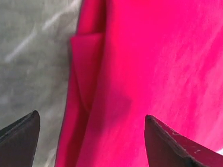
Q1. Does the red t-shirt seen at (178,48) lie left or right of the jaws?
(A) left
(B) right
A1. (B) right

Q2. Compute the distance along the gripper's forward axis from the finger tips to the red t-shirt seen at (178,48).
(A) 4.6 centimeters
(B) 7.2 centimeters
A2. (B) 7.2 centimeters

